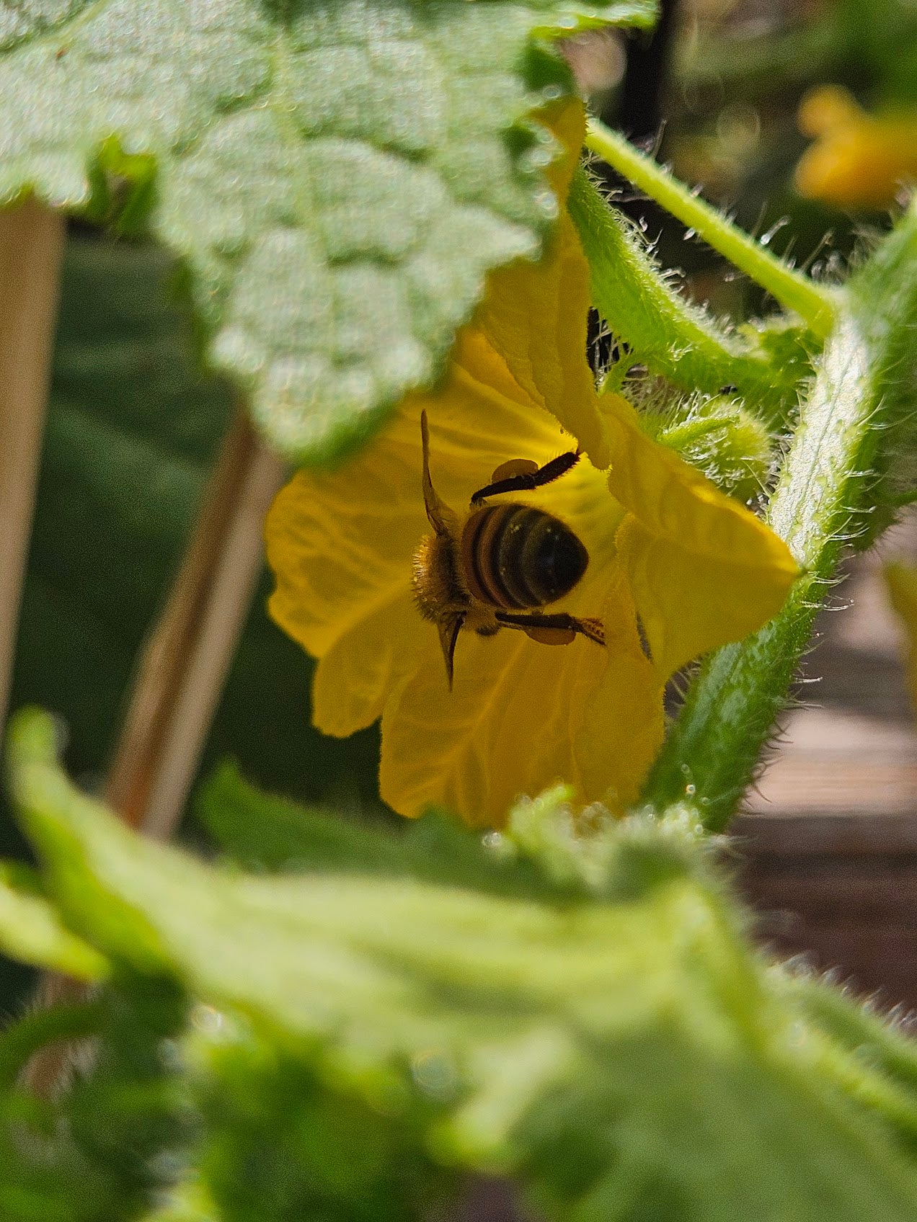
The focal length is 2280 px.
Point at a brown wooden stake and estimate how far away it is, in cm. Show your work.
Position in the image: (184, 670)
Opposite edges: (42, 1090), (257, 440)
Size in the image = sqrt((257 - 42)**2 + (1090 - 440)**2) = 685 px
Actual size ~ 5.9 cm
Distance from the camera = focal length * actual size / size in the image = 2280 * 5.9 / 685 = 19.6 cm
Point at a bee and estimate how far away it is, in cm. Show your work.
Position in the image: (499, 561)
Opposite edges: (423, 412), (533, 639)
Size in the image = sqrt((533 - 423)**2 + (639 - 412)**2) = 252 px
Actual size ~ 1.8 cm
Distance from the camera = focal length * actual size / size in the image = 2280 * 1.8 / 252 = 16.3 cm
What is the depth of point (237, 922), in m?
0.097
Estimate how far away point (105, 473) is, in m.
0.247
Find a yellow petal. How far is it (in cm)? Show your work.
Position in the image: (548, 314)
Opposite edges: (559, 109), (595, 465)
Size in the image = sqrt((595 - 559)**2 + (465 - 109)**2) = 358 px
Actual size ~ 2.1 cm
Distance from the camera = focal length * actual size / size in the image = 2280 * 2.1 / 358 = 13.4 cm
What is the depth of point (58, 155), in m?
0.121
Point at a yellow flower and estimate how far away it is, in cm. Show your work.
Position in the image: (604, 507)
Opposite edges: (462, 815), (579, 112)
Size in the image = sqrt((579 - 462)**2 + (815 - 112)**2) = 713 px
Actual size ~ 4.7 cm
Distance from the camera = focal length * actual size / size in the image = 2280 * 4.7 / 713 = 15.0 cm
